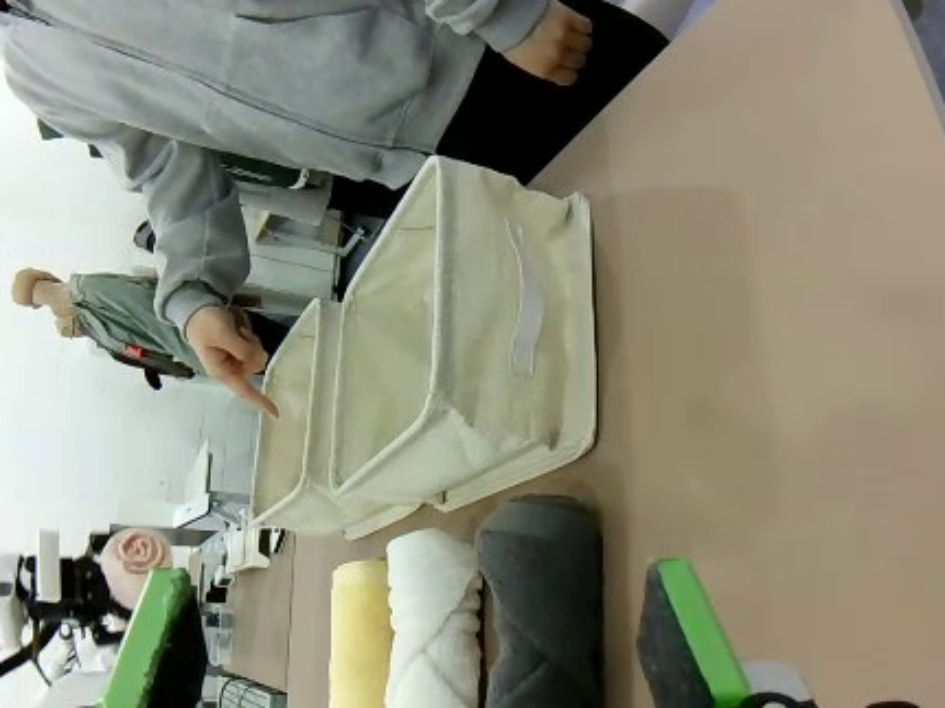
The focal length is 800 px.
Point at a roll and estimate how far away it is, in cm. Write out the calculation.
Location: (437, 586)
Opposite edges: (391, 657), (481, 659)
Apparent size = sqrt((481 - 391)^2 + (659 - 657)^2) = 90 px
Actual size ≈ 7.5 cm
Depth = focal length * actual size / apparent size = 800 * 7.5 / 90 = 66.7 cm
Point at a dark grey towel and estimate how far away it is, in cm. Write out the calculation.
Location: (538, 546)
Opposite edges: (497, 655), (600, 654)
Apparent size = sqrt((600 - 497)^2 + (655 - 654)^2) = 103 px
Actual size ≈ 6.8 cm
Depth = focal length * actual size / apparent size = 800 * 6.8 / 103 = 52.8 cm
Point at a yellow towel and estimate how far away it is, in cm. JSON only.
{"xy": [358, 667], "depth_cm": 78.6}
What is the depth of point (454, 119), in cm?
81.5
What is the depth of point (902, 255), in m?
0.34
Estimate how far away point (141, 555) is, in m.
0.86
